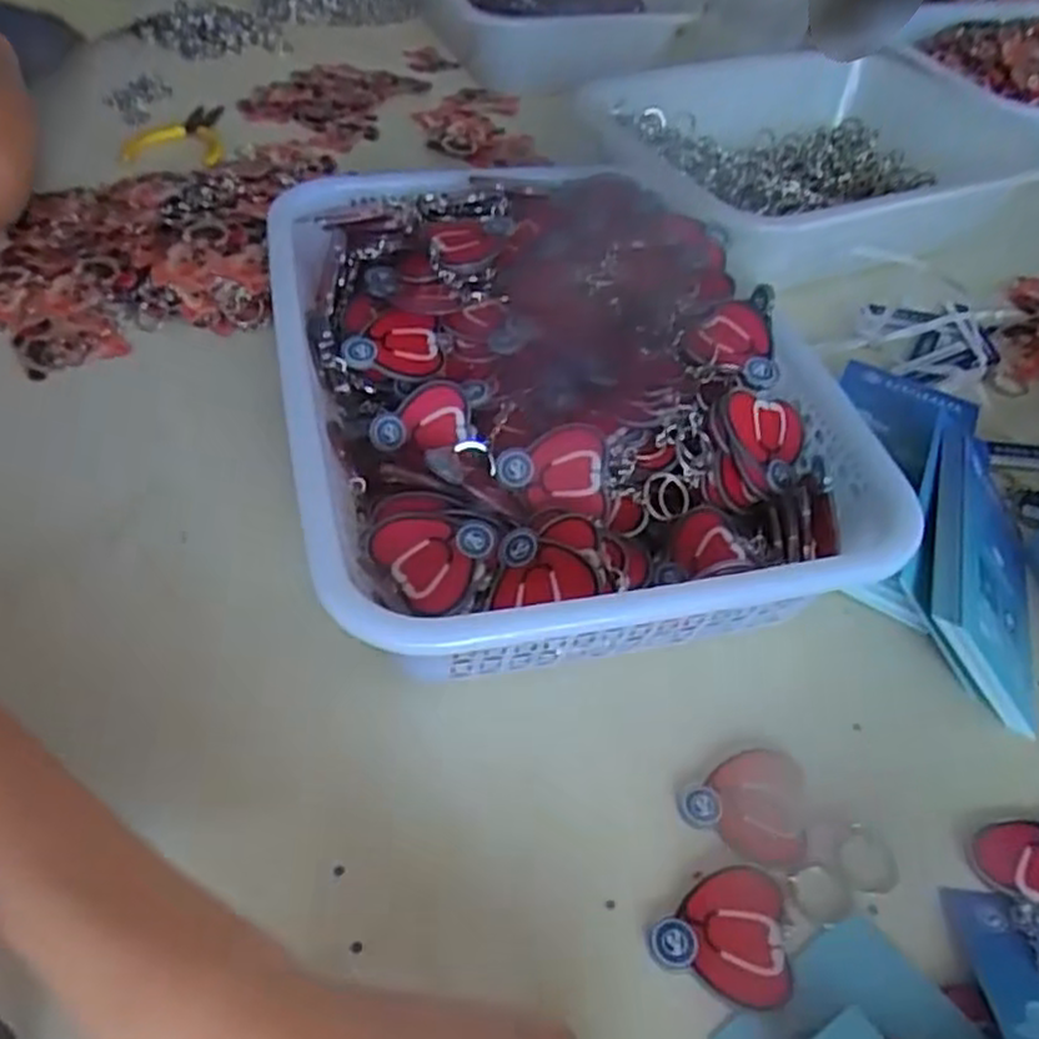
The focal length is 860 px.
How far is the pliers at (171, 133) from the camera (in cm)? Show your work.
Edge pixels: (120, 150), (223, 151)
Actual size across the line of sight ≈ 8.7 cm
Size in pixels = √((223 − 120)² + (151 − 150)²) = 103 px
Distance = focal length × actual size ÷ size in pixels = 860 × 8.7 ÷ 103 = 72.6 cm
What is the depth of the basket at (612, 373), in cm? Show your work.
Edge pixels: (293, 484), (911, 484)
Actual size across the line of sight ≈ 33.7 cm
Size in pixels = 911 − 293 = 618 px
Distance = focal length × actual size ÷ size in pixels = 860 × 33.7 ÷ 618 = 46.9 cm
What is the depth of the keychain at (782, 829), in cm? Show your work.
Edge pixels: (712, 770), (891, 888)
Actual size across the line of sight ≈ 9.0 cm
Size in pixels = √((891 − 712)² + (888 − 770)²) = 214 px
Distance = focal length × actual size ÷ size in pixels = 860 × 9.0 ÷ 214 = 36.2 cm
